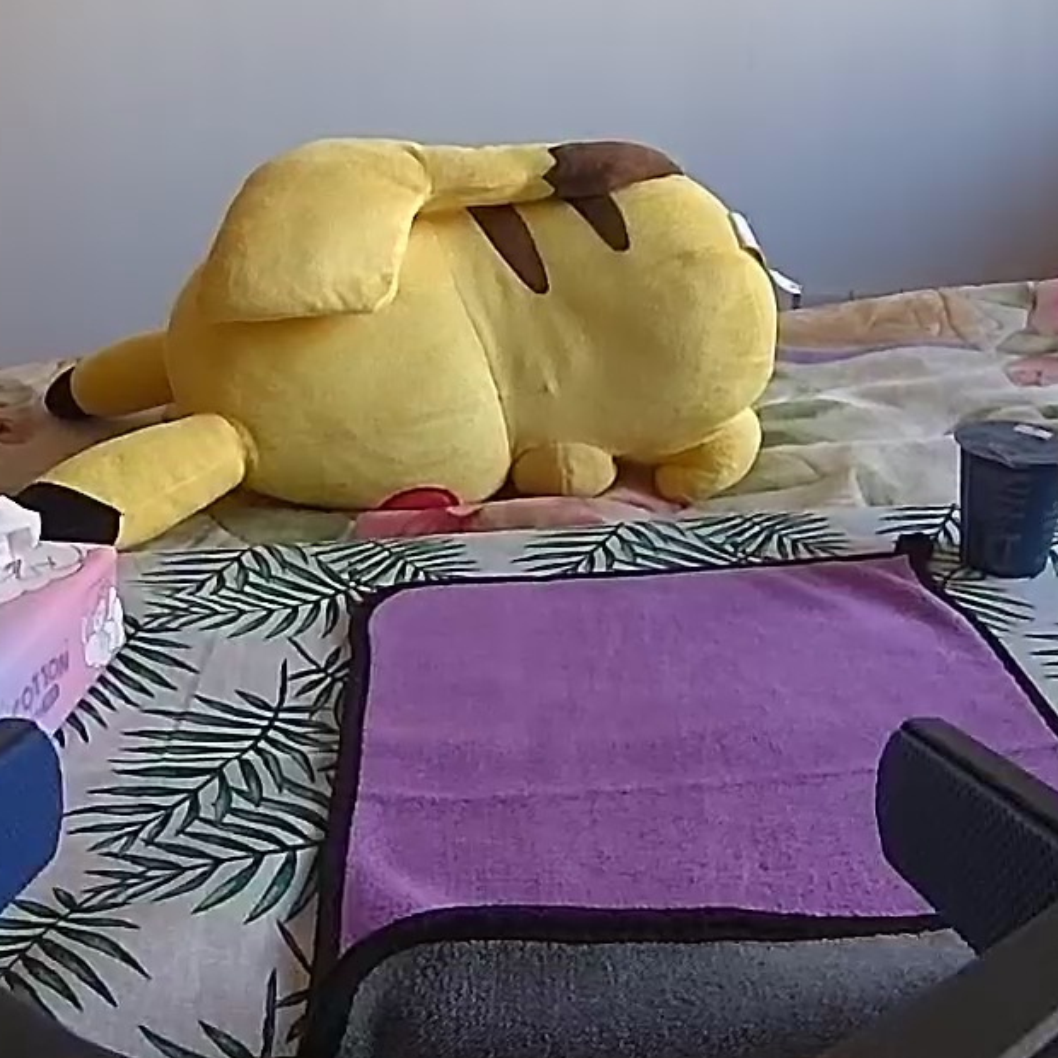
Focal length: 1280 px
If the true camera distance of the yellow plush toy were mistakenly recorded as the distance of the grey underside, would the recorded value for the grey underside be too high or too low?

too high

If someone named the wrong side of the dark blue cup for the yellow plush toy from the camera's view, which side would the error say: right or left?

right

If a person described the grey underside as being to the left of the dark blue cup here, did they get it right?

yes

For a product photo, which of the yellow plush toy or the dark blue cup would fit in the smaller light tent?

the dark blue cup

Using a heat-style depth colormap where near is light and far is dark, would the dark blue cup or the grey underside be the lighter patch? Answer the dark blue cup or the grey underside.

the grey underside

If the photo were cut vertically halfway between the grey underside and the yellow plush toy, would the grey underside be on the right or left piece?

right

